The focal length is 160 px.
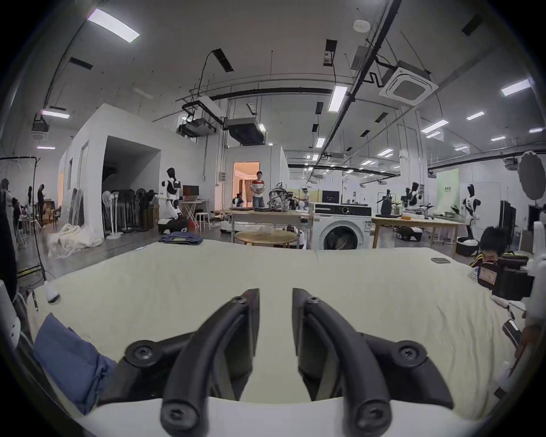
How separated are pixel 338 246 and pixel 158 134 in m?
5.456

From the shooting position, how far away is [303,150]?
800.1 centimetres

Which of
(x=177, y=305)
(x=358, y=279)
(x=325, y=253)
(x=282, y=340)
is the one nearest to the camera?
(x=282, y=340)

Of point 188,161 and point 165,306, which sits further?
point 188,161

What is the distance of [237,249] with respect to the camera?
3.132 ft

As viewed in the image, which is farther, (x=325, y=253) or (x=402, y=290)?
(x=325, y=253)

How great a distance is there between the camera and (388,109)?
487.1cm

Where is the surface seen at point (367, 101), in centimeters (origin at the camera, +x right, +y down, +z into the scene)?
(377.9, -472.3, 463.7)

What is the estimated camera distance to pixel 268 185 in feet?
21.262

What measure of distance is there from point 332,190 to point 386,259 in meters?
7.580

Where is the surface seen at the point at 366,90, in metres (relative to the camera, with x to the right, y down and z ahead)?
(3.420, -4.698, 4.034)

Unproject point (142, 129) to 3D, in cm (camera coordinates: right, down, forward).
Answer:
(-358.4, -244.1, 301.2)

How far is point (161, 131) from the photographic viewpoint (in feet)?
12.310

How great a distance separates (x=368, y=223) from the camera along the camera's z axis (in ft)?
4.592

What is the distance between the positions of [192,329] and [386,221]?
68.97 inches

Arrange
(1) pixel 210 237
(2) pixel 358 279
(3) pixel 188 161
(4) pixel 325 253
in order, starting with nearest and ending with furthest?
1. (2) pixel 358 279
2. (4) pixel 325 253
3. (1) pixel 210 237
4. (3) pixel 188 161

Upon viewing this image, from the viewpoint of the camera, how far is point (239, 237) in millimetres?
1848

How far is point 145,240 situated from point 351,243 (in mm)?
3674

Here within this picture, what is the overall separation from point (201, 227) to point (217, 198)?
83.23 inches

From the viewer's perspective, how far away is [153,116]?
4.393m

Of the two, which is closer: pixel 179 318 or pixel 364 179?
pixel 179 318

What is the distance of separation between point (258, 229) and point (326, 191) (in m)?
6.480

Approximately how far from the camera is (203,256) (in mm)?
758
